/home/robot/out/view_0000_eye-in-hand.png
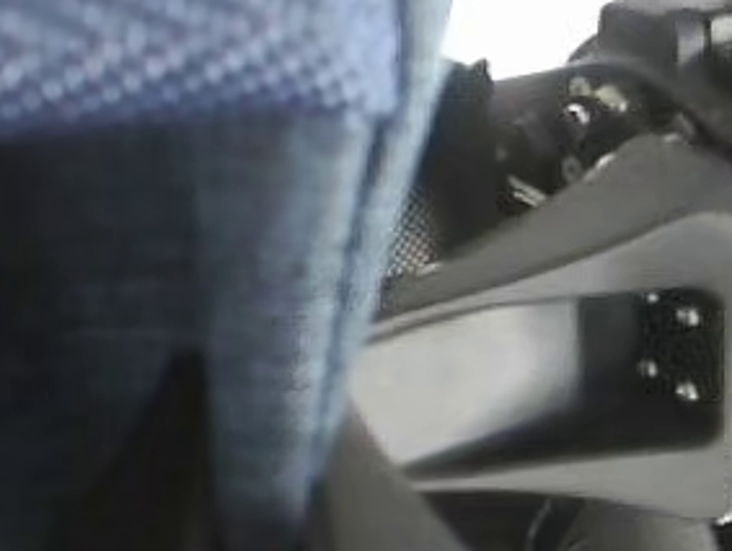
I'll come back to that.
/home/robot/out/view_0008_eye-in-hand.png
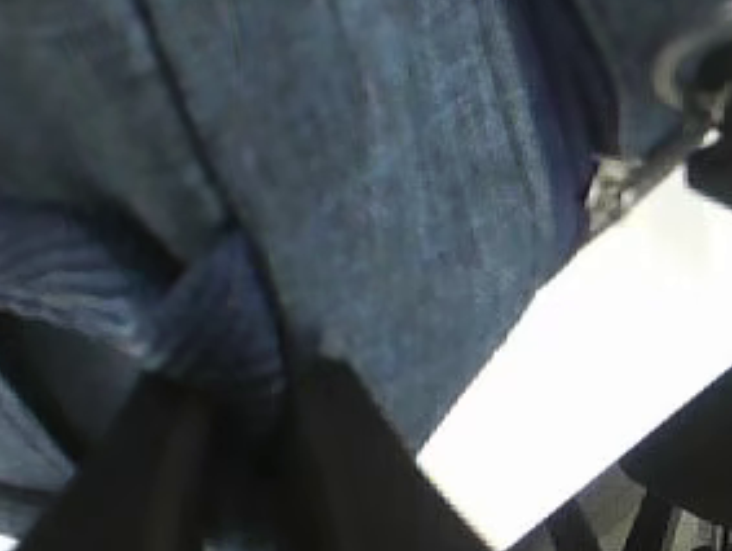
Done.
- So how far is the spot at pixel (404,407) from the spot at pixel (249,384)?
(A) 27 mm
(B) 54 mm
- A
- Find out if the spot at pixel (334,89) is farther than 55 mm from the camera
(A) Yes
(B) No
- A
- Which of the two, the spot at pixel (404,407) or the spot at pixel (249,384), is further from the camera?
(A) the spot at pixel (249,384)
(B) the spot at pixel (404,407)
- B
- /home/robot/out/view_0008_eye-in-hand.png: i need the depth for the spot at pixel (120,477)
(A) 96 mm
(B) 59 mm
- A
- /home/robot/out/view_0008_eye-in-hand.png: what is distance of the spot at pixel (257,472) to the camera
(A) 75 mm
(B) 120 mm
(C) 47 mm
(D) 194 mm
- B
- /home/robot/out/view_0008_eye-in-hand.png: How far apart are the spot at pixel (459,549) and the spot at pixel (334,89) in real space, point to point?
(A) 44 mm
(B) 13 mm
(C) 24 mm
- A
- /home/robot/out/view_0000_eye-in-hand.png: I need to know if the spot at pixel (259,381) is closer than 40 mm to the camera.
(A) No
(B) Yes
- A
